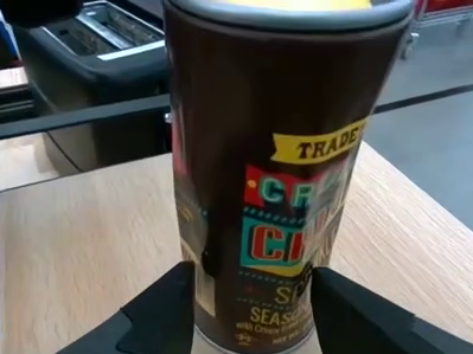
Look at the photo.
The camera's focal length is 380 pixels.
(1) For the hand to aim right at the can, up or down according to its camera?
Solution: up
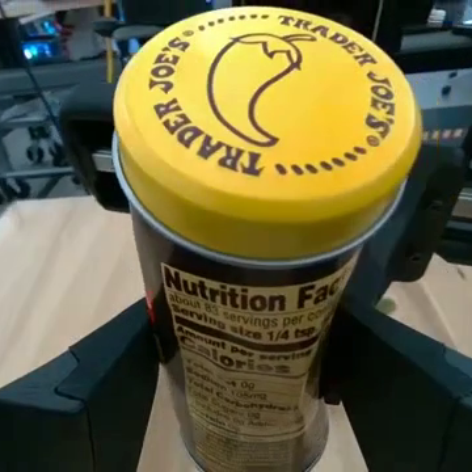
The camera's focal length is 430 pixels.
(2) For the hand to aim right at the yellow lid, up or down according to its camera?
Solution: up
